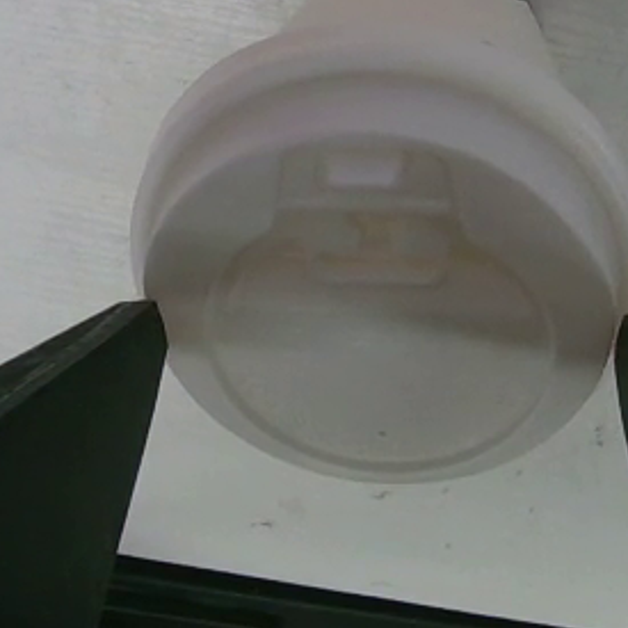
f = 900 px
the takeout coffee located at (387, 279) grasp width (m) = 0.083
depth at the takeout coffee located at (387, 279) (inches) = 5.7
